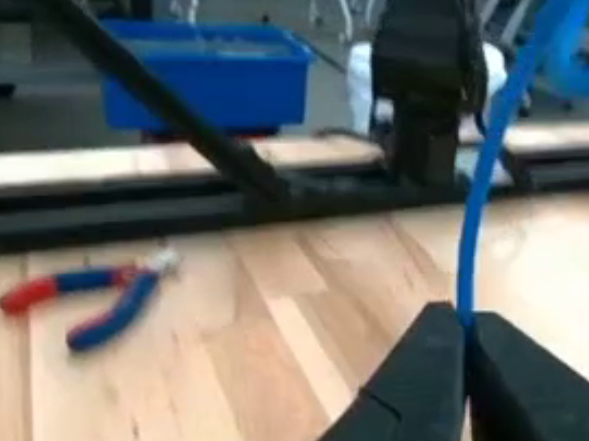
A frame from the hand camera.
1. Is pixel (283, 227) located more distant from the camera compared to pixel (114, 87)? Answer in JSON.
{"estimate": false}
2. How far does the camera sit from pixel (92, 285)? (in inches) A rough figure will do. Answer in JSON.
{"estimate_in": 17}
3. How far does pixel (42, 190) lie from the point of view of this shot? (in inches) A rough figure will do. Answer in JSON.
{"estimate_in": 21}
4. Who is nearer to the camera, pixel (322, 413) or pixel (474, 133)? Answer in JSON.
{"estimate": "pixel (322, 413)"}
